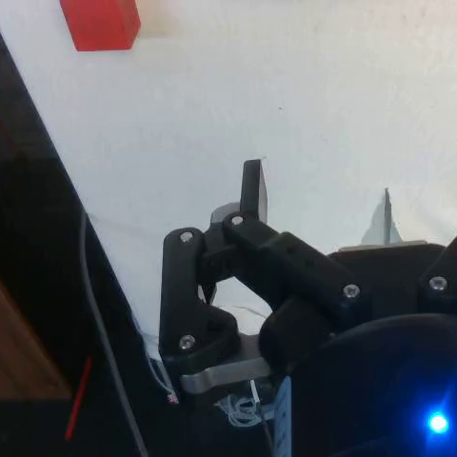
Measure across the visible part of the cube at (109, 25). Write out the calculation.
True size ≈ 6.5 cm
Edges: (68, 25), (140, 25)
Apparent size = 140 - 68 = 72 px
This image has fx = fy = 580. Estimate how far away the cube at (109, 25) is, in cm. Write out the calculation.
Distance = focal length · true size / apparent size = 580 · 6.5 / 72 = 52.4 cm
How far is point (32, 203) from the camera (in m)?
1.388
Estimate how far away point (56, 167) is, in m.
1.428
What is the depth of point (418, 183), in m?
0.692
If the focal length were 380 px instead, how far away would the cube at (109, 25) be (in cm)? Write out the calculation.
Distance = focal length · true size / apparent size = 380 · 6.5 / 72 = 34.3 cm
